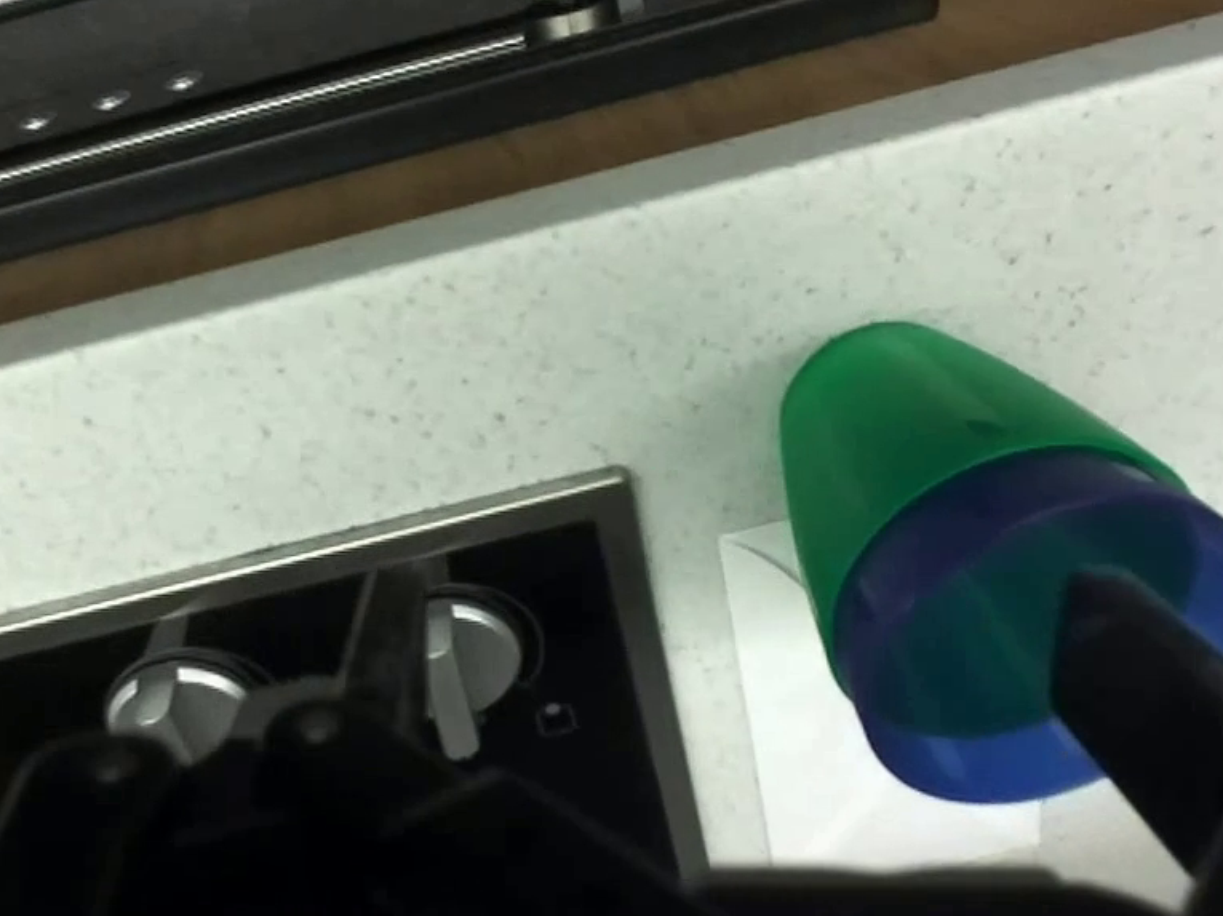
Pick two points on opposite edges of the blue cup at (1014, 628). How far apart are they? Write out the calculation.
Actual size ≈ 7.3 cm
Endpoints: (873, 748), (1181, 489)
Size in pixels = √((1181 - 873)² + (748 - 489)²) = 402 px
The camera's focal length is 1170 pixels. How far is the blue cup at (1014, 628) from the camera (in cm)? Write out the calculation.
Distance from the camera = focal length · actual size / size in pixels = 1170 · 7.3 / 402 = 21.2 cm
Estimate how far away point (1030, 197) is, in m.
0.275
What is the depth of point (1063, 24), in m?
0.357
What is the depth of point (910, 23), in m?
0.388
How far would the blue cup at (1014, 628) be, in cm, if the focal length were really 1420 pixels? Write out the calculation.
Distance from the camera = focal length · actual size / size in pixels = 1420 · 7.3 / 402 = 25.8 cm
